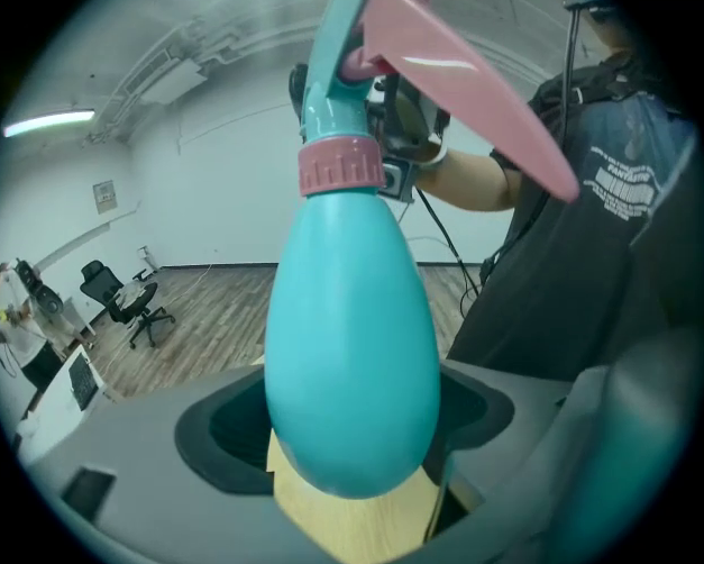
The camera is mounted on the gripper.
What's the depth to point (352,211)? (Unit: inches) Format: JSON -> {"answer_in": 4.6}
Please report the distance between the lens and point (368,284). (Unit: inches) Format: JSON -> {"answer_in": 4.6}
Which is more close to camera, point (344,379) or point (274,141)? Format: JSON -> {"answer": "point (344,379)"}
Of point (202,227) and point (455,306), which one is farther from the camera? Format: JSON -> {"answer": "point (202,227)"}
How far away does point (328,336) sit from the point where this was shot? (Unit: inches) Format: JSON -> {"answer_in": 4.5}
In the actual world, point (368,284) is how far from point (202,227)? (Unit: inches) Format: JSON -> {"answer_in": 154.0}
